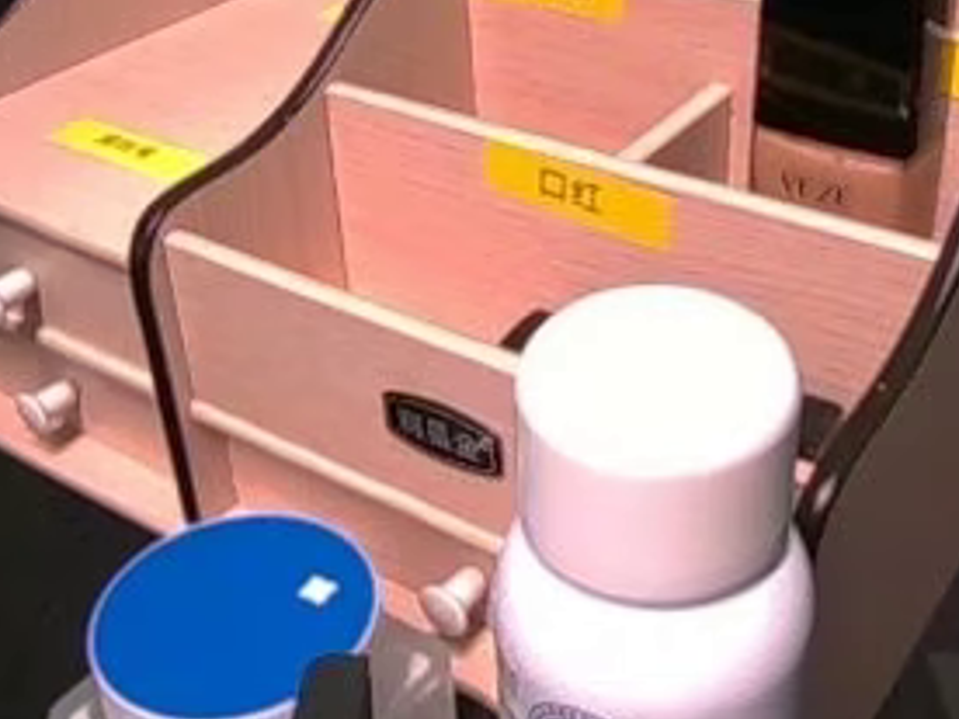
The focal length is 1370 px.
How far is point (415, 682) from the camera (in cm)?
26.6
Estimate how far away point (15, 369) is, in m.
0.378
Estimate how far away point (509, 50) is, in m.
0.377
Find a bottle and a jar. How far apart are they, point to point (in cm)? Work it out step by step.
Bottle: pixel (648, 717), depth ≈ 17.0 cm
Jar: pixel (231, 658), depth ≈ 24.5 cm
Gap in the image plane ≈ 7.3 cm
Depth gap = 24.5 − 17.0 = 7.5 cm
Distance = √(gap in the image plane² + depth gap²) = √(7.3² + 7.5²) = 10.5 cm
